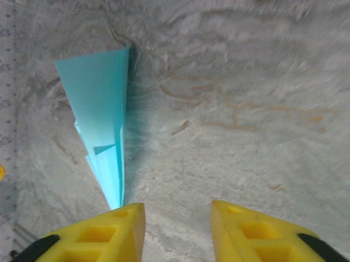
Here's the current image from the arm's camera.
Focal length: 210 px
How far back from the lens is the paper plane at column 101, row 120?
about 9.0 in
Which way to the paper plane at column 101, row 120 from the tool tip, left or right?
left
